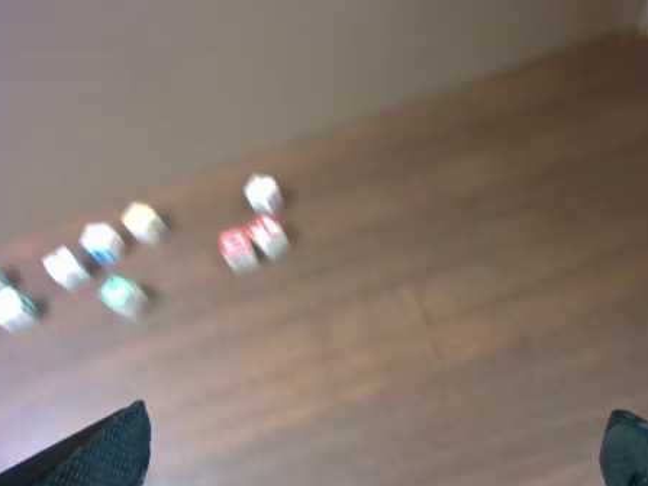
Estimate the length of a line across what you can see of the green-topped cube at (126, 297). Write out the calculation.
Actual size: about 4.9 cm
Opposite edges: (102, 285), (143, 306)
Apparent size = sqrt((143 - 102)^2 + (306 - 285)^2) = 46 px
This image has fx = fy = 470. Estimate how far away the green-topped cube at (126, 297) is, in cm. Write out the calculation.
Depth = focal length * actual size / apparent size = 470 * 4.9 / 46 = 50.1 cm
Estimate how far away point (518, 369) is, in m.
0.430
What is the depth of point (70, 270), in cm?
55.4
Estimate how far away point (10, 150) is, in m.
0.542
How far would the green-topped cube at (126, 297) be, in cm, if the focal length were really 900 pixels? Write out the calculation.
Depth = focal length * actual size / apparent size = 900 * 4.9 / 46 = 95.9 cm
